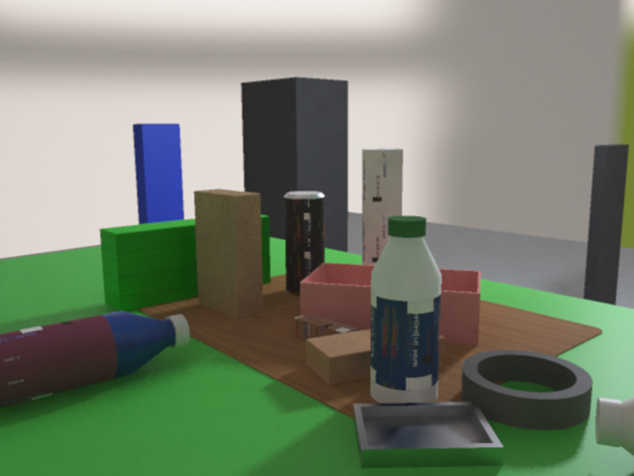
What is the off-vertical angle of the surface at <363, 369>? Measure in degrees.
approx. 0°
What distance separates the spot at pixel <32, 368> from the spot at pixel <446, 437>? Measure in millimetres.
approx. 320 mm
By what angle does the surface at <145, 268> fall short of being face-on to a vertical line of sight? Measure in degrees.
approx. 90°
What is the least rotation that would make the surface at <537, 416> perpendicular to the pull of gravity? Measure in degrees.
approx. 90°
